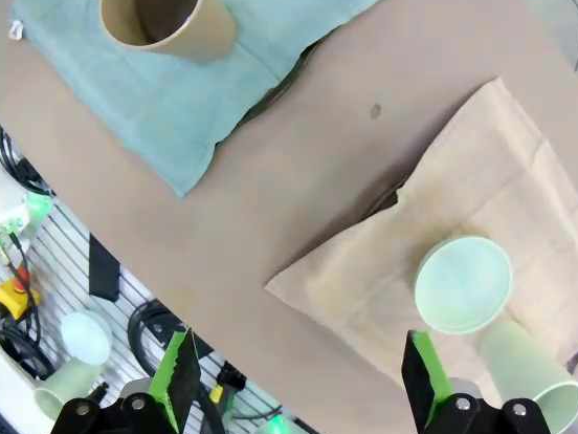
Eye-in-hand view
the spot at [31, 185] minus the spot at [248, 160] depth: 16.1 centimetres
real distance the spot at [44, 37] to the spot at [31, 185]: 29.8 centimetres
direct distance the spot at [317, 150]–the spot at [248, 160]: 7.7 centimetres
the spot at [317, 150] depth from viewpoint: 41.0 centimetres
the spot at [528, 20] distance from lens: 34.4 centimetres
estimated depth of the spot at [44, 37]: 39.0 centimetres
